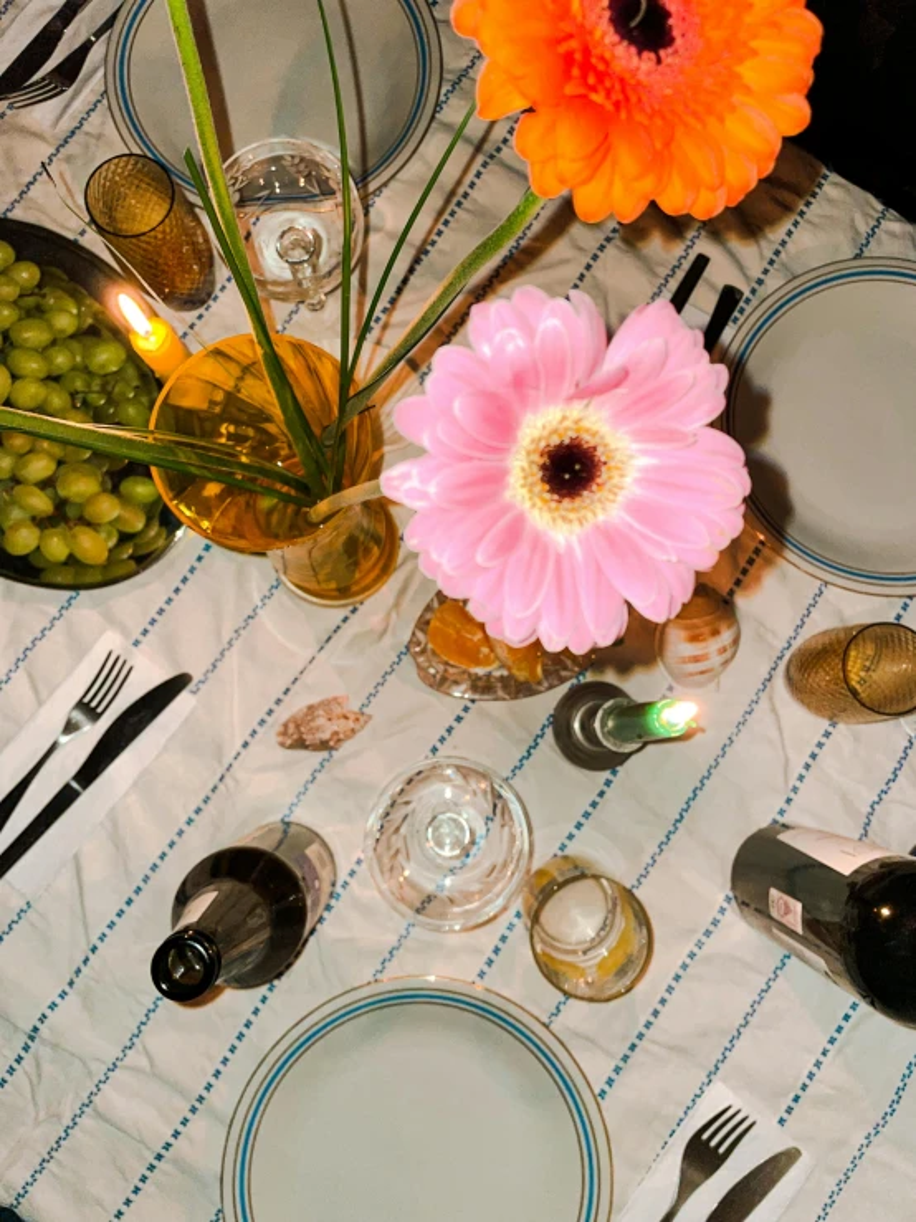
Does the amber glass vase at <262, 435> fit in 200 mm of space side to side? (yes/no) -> yes
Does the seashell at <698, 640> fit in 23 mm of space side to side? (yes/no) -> no
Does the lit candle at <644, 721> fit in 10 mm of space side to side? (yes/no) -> no
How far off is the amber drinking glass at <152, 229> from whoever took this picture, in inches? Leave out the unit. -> 37.4
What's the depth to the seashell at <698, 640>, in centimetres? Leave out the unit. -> 99.8
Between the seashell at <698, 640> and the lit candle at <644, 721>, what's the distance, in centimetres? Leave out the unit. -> 13.3
